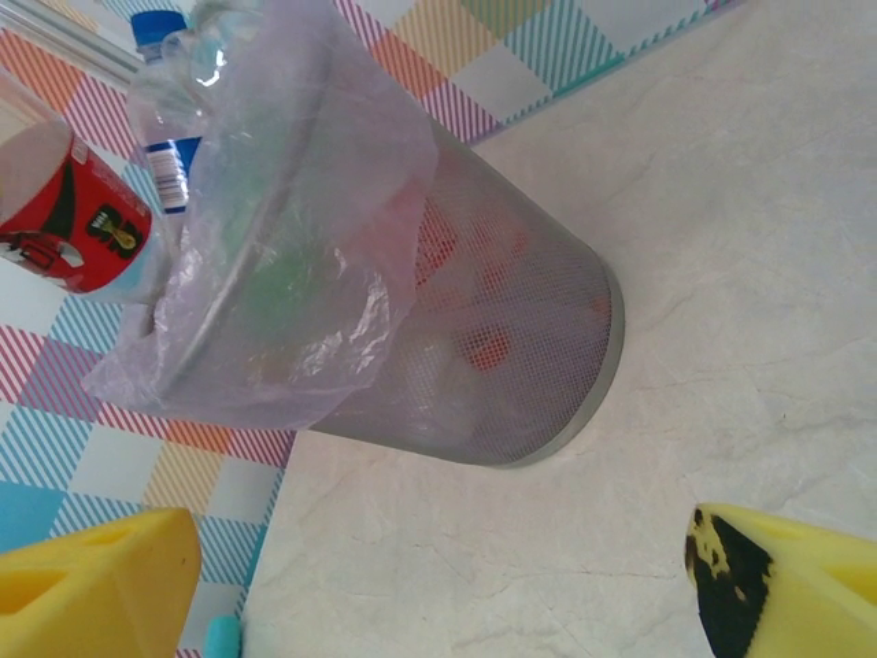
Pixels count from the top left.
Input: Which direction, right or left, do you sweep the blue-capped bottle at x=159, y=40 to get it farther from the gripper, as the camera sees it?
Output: left
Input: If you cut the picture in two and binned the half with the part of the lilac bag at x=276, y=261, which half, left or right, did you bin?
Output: left
